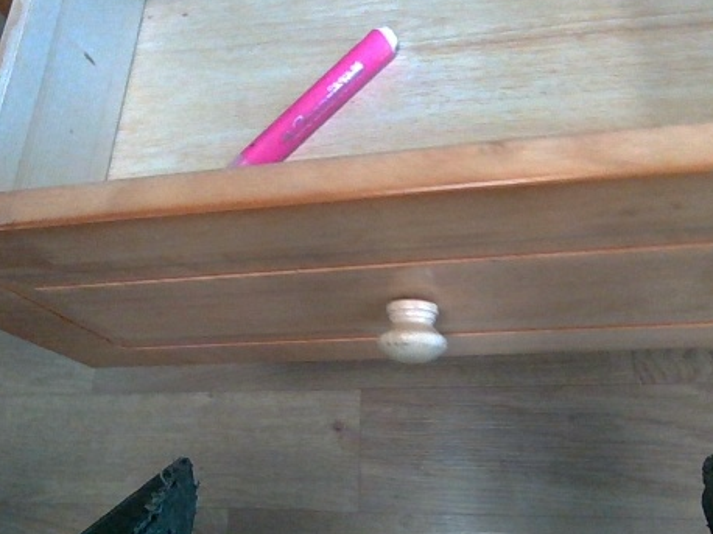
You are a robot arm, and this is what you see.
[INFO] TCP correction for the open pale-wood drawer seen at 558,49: Right 7.4 centimetres, up 4.1 centimetres.
